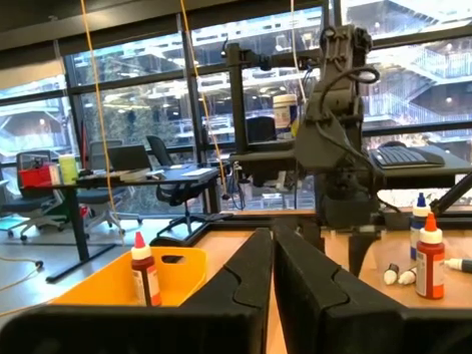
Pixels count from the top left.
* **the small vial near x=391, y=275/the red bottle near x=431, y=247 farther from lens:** small vial
